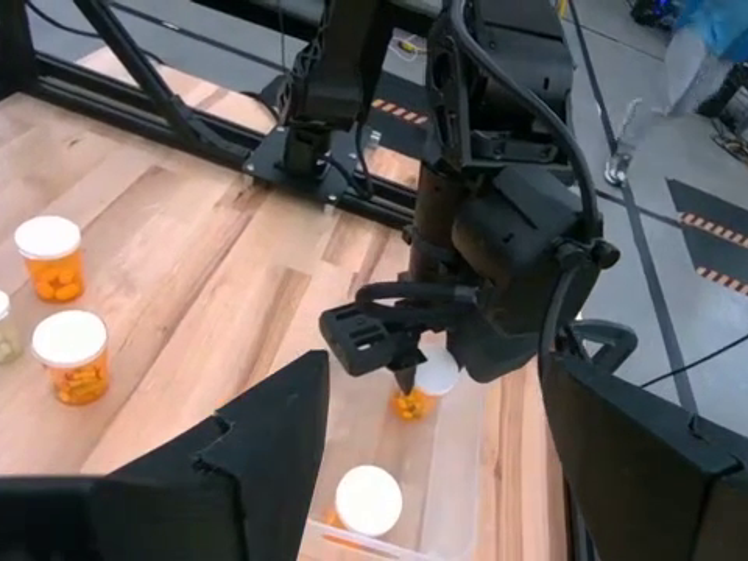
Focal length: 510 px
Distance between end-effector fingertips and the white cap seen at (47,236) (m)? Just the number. 0.425
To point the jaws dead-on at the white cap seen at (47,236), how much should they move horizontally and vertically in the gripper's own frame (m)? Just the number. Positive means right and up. -0.295, -0.052
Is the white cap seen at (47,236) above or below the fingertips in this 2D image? above
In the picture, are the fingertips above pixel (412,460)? yes
